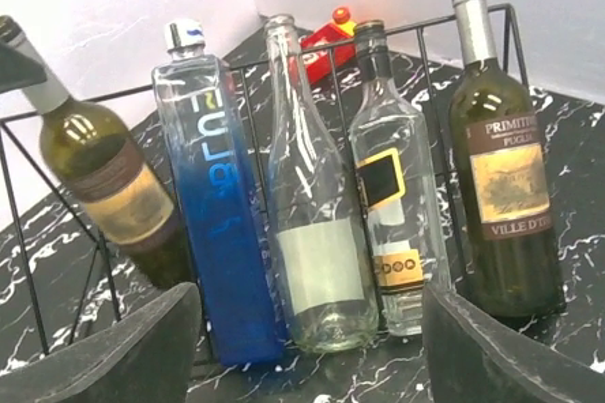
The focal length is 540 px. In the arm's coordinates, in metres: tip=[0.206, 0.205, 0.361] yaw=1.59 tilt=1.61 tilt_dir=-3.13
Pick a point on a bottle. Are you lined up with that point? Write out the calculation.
Bottle: pixel (106, 177)
Where the gripper would land if it went straight down: below the picture
Error right in the picture ≈ -0.203 m
Error up in the picture ≈ 0.243 m
Picture right, in the arm's axes = (cos(yaw), sin(yaw)) = (cos(1.59), sin(1.59)) = (-0.019, 1.000)
Picture up, in the arm's axes = (-sin(yaw), cos(yaw)) = (-1.000, -0.019)
Move = error right × picture right + error up × picture up = -0.203 × (-0.019, 1.000) + 0.243 × (-1.000, -0.019) = (-0.239, -0.208) m
Goal = tip + move = (0.206, 0.205) + (-0.239, -0.208) = (-0.033, -0.003) m
Length of the move = √((-0.239)² + (-0.208)²) = 0.317 m
Lined up (within 0.02 m)? 0.317 ≥ 0.02, so no
